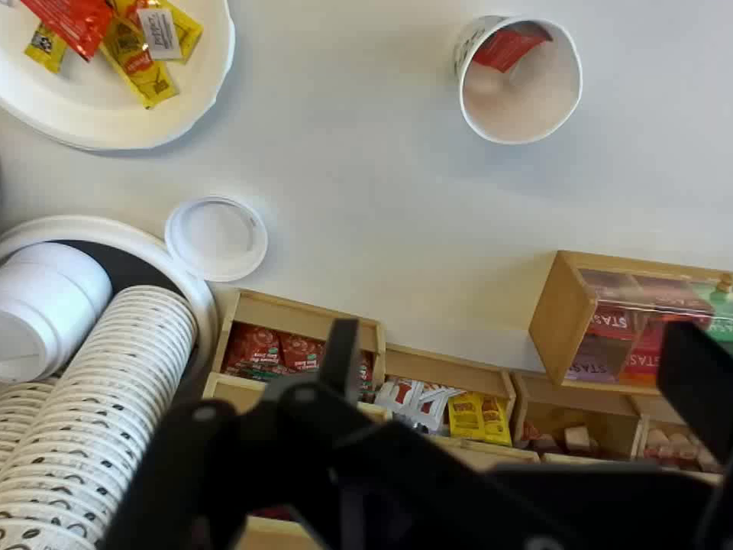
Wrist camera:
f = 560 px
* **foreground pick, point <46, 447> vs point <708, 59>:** point <46, 447>
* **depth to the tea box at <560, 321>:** 56.1 cm
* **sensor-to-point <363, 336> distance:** 60.0 cm
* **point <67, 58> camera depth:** 47.0 cm
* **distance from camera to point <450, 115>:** 50.4 cm
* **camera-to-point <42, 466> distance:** 38.2 cm
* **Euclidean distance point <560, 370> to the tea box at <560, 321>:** 5.0 cm
